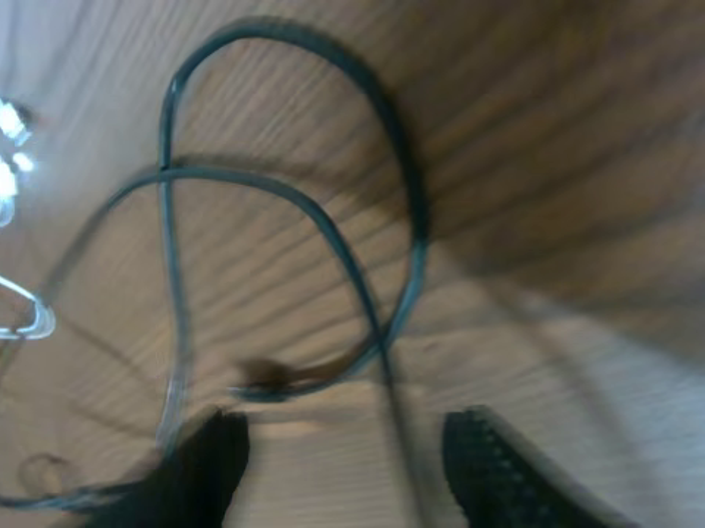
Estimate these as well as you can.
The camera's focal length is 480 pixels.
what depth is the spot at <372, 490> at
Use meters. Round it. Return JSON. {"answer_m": 0.19}
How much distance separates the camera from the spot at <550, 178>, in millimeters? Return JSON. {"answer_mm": 119}
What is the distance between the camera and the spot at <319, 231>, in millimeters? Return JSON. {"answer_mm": 170}
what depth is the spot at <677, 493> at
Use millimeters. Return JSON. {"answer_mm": 120}
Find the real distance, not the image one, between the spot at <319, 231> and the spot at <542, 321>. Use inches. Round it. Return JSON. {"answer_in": 3}
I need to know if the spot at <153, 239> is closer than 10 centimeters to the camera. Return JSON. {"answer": false}
